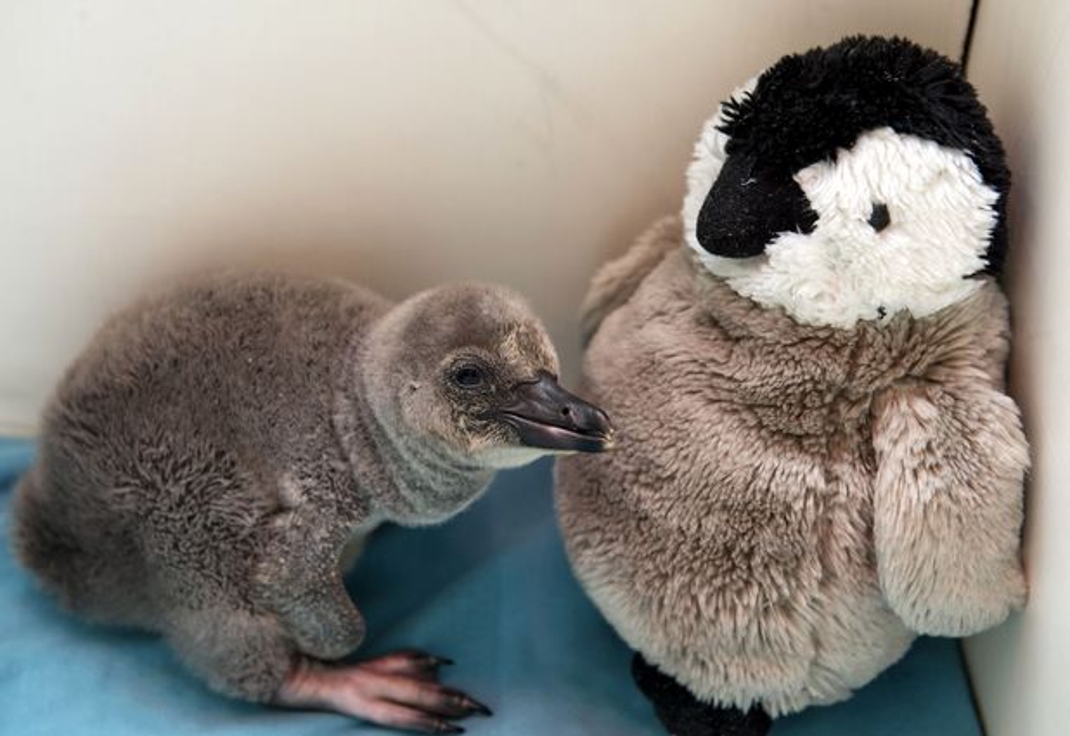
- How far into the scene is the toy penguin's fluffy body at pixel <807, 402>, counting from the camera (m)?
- 0.531 m
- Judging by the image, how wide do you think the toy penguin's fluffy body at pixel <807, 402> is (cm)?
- 14.3 cm
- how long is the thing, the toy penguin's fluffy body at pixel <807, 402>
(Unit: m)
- 0.220 m
